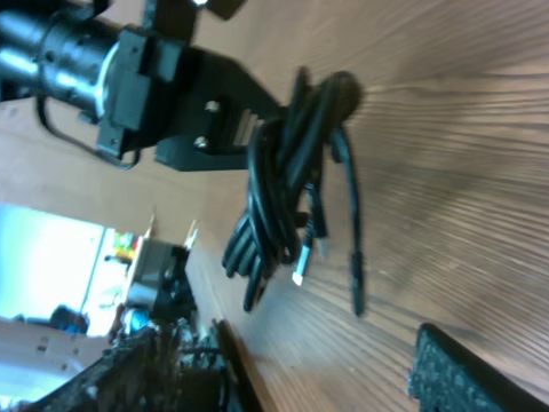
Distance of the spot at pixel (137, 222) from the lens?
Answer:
92.1 centimetres.
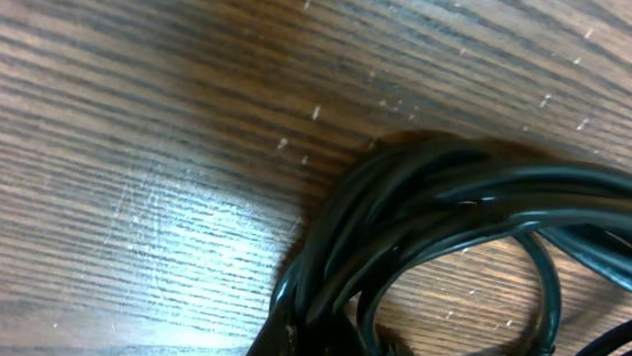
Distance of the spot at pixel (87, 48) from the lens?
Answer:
7.5 centimetres.
